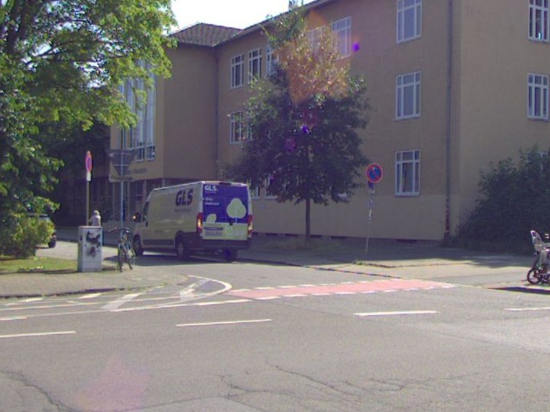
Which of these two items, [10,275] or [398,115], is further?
[398,115]

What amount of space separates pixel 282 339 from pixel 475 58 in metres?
28.7

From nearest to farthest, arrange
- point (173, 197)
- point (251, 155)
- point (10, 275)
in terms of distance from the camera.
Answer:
point (10, 275) → point (173, 197) → point (251, 155)

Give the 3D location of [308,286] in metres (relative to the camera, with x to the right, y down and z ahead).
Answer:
(0.64, 1.54, 15.20)

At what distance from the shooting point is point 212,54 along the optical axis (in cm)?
5295

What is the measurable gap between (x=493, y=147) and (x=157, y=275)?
2229 centimetres

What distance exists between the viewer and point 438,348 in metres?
8.18

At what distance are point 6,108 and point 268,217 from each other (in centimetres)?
2995

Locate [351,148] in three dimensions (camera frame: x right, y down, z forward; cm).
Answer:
(319, -228, 3215)

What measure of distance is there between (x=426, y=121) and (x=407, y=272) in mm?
16747

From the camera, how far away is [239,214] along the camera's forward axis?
25.1 meters

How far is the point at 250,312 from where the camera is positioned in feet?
36.5

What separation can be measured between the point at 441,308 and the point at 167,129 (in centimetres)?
4100

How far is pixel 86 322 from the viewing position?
9.87m

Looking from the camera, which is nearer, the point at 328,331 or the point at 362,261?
the point at 328,331

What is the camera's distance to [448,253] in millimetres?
26054

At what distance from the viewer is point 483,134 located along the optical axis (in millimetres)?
35116

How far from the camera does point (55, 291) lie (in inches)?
555

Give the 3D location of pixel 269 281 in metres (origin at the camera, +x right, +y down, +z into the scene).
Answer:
(-0.14, 1.54, 16.35)

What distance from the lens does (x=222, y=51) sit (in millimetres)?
52299

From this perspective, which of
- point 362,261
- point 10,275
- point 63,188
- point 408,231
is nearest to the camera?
point 10,275

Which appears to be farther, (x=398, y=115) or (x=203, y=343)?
(x=398, y=115)

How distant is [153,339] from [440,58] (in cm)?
2903
